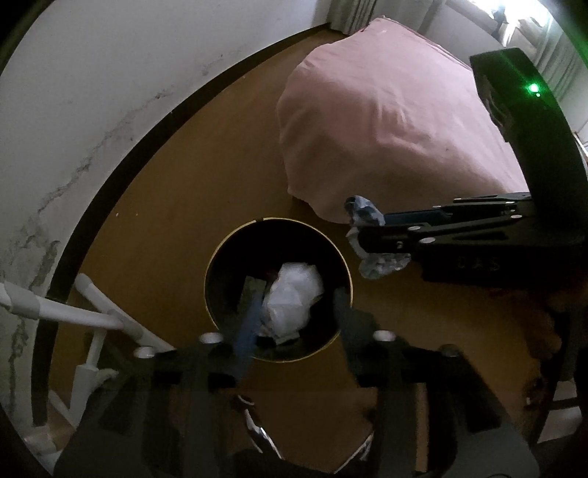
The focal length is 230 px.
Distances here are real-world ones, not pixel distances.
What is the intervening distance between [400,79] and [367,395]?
30.75 inches

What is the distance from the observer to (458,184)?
29.2 centimetres

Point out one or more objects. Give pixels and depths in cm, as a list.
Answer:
- blue-and-white wrapper (368, 217): 14.6 cm
- white paper wad (290, 301): 43.8 cm
- round bin (221, 264): 36.4 cm
- pink bed (385, 117): 30.2 cm
- wooden floor (176, 205): 60.1 cm

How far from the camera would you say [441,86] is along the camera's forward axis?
18.17 inches

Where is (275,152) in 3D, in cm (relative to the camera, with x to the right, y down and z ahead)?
(-7.0, -29.4, 72.8)

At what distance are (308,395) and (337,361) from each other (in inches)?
4.40

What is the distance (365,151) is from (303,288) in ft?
0.912

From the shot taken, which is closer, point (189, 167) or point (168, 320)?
point (168, 320)

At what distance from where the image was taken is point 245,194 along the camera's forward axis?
645 millimetres

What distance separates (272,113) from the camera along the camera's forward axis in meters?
0.816

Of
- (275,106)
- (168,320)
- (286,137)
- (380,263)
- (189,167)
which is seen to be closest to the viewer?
(380,263)

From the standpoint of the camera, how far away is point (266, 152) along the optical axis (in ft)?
2.370

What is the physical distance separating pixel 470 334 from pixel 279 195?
0.777m

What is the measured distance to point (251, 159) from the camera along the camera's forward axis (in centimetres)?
70.2

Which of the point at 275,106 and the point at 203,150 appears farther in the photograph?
the point at 275,106

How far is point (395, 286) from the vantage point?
22.21 inches

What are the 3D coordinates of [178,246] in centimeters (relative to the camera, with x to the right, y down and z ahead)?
(-31.7, 2.0, 55.5)

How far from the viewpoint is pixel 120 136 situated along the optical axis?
0.489 metres
